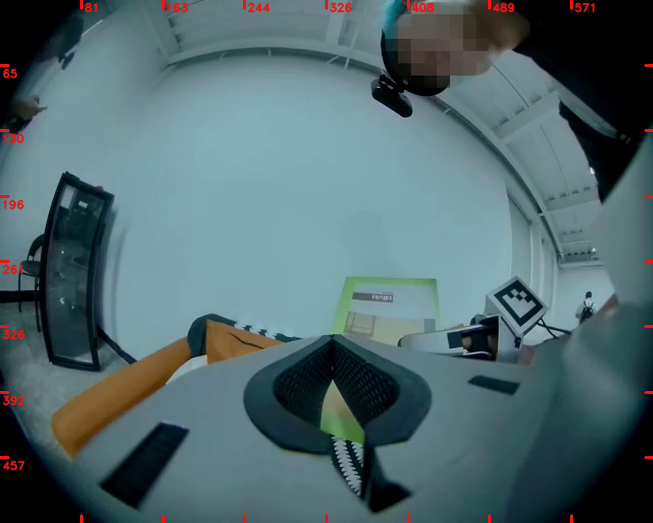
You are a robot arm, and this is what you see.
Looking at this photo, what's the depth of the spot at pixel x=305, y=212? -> ~67.1 centimetres
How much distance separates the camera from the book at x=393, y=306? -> ~22.1 centimetres
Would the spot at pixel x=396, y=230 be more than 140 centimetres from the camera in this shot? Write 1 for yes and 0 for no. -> 0
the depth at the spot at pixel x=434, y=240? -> ~76.9 centimetres
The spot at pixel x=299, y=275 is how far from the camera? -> ~64.9 centimetres
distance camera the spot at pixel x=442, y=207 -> ~79.9 centimetres
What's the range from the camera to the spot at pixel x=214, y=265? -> ~59.2 centimetres
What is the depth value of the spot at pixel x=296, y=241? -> ~65.7 centimetres
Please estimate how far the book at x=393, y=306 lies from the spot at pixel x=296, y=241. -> ~52.0 centimetres
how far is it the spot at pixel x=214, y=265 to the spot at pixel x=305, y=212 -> ~47.3 centimetres
